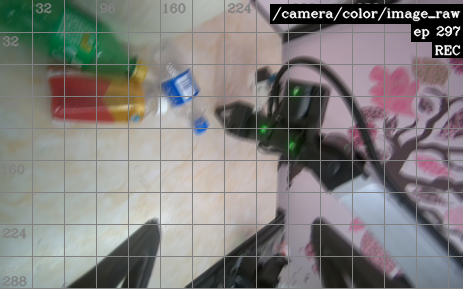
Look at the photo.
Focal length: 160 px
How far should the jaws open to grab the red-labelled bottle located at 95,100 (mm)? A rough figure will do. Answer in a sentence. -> The width of the red-labelled bottle located at 95,100 is 55 millimetres.
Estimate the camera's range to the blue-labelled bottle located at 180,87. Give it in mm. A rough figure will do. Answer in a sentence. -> The picture puts the blue-labelled bottle located at 180,87 at a depth of 271 millimetres.
